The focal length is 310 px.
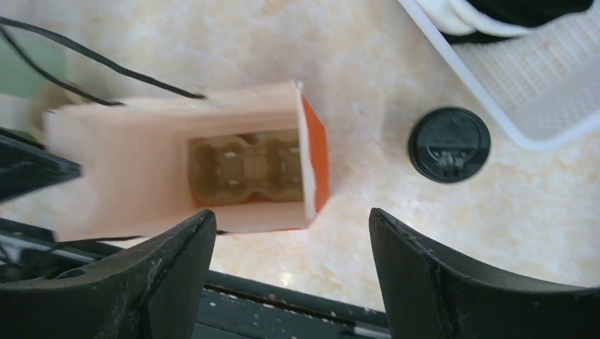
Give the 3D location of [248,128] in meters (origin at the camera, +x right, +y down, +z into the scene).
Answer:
(-0.076, -0.063, 0.452)

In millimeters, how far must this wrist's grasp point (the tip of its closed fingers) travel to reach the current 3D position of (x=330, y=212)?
345

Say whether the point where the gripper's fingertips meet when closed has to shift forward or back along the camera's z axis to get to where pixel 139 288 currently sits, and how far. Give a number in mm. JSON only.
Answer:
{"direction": "back", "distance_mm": 72}

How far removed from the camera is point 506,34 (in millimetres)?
362

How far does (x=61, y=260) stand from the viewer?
562mm

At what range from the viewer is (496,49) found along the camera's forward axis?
0.435 m

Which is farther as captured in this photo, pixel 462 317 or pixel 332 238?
pixel 332 238

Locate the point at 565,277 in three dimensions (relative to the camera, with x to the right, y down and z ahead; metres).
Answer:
(0.383, 0.154, 0.436)

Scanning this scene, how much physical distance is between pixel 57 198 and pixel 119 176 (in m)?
0.064

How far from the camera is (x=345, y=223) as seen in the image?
1.587 ft

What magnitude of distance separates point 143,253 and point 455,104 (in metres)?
0.472

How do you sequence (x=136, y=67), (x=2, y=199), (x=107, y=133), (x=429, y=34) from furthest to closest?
(x=136, y=67)
(x=429, y=34)
(x=107, y=133)
(x=2, y=199)

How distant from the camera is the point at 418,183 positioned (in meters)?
0.464

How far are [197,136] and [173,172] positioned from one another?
0.069 m

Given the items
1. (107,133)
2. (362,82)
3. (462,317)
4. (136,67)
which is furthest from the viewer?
(136,67)

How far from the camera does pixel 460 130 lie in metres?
0.343

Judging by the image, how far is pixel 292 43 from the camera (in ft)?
1.595

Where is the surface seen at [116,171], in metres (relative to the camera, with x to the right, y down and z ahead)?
(-0.192, 0.000, 0.317)

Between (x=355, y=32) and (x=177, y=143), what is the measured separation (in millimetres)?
317

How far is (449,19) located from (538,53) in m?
0.171

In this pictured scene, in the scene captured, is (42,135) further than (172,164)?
Yes

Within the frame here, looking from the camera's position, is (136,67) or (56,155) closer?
(56,155)

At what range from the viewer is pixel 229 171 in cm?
48.8

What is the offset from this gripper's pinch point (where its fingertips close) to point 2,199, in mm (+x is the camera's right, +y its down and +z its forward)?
(-227, 1, 86)

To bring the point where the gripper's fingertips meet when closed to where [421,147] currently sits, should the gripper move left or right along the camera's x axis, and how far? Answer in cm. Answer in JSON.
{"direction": "right", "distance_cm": 14.2}

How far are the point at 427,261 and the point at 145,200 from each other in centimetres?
35.4

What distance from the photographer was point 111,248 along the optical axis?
1.822ft
